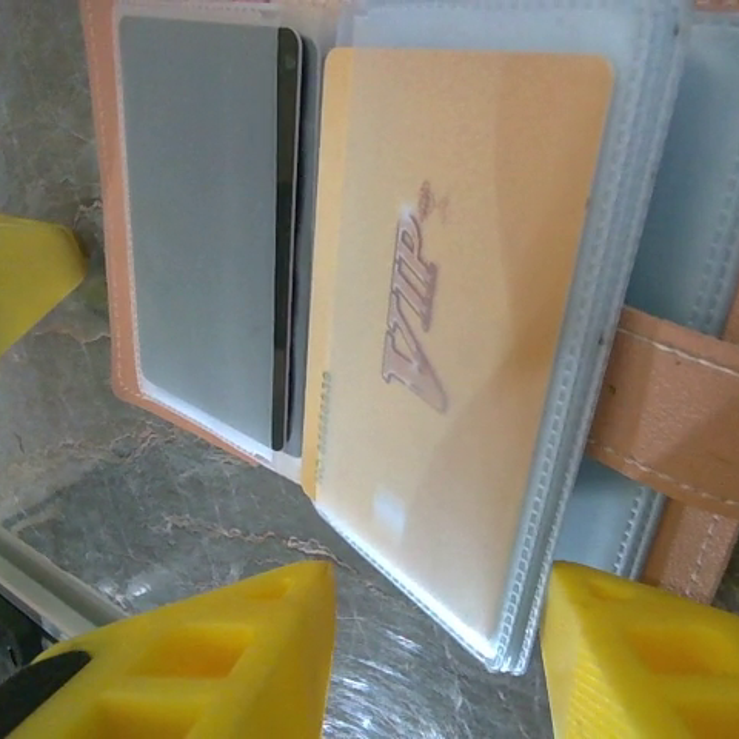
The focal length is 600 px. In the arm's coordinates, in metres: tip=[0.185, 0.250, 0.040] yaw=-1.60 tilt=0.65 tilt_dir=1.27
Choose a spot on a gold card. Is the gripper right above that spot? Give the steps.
Gold card: at (458, 154)
Going straight down, the gripper lands at: (447, 582)
Error right in the picture: about -0.001 m
Error up in the picture: about 0.064 m
Picture right, in the arm's axes = (cos(yaw), sin(yaw)) = (cos(-1.60), sin(-1.60)) = (-0.029, -1.000)
Picture up, in the arm's axes = (-sin(yaw), cos(yaw)) = (1.000, -0.029)
Move = error right * picture right + error up * picture up = -0.001 * (-0.029, -1.000) + 0.064 * (1.000, -0.029) = (0.064, -0.001) m
New position = tip + move = (0.185, 0.250) + (0.064, -0.001) = (0.249, 0.249) m
Length of the move = sqrt(0.064^2 + (-0.001)^2) = 0.064 m
Lined up (within 0.02 m)? 0.064 >= 0.02, so no
